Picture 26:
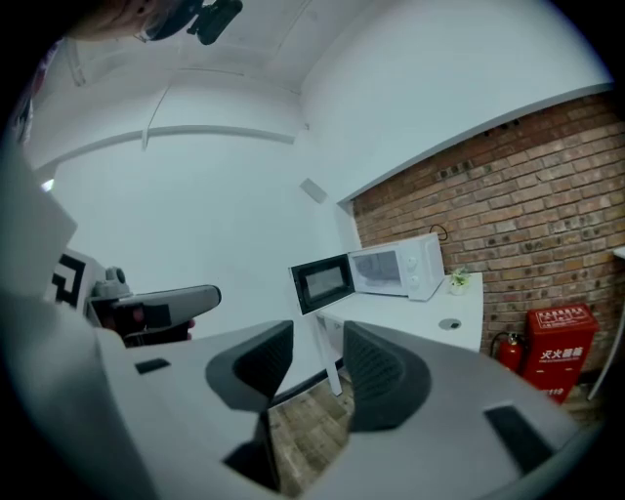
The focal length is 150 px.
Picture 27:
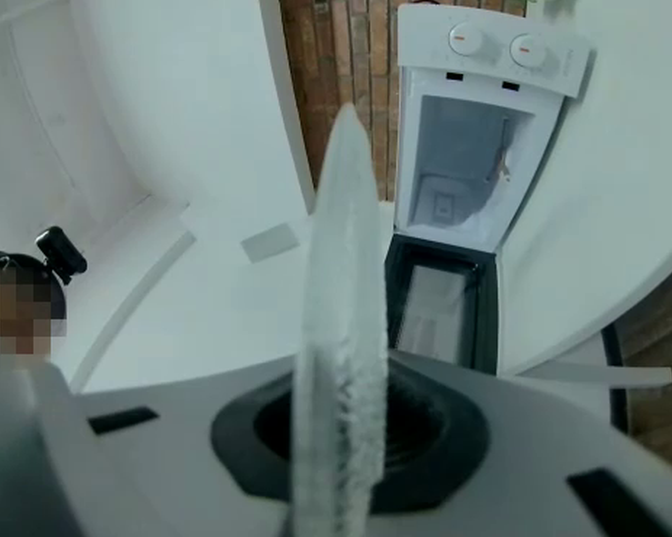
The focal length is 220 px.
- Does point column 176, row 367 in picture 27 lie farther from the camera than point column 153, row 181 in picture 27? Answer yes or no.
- No
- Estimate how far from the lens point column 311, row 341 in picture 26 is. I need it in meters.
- Looks like 0.972 m.
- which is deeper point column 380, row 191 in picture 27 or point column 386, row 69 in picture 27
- Point column 380, row 191 in picture 27 is farther.
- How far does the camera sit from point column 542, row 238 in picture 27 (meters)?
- About 0.250 m from the camera.
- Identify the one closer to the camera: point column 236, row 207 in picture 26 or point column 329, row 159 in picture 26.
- Point column 236, row 207 in picture 26 is closest.
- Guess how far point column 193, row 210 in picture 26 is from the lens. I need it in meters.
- Around 0.747 m.
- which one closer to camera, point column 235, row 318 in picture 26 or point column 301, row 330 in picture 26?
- That's point column 235, row 318 in picture 26.
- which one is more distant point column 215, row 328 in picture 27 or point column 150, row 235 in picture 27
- My answer is point column 150, row 235 in picture 27.
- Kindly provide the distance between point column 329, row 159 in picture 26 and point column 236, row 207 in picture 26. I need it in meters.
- roughly 0.811 m
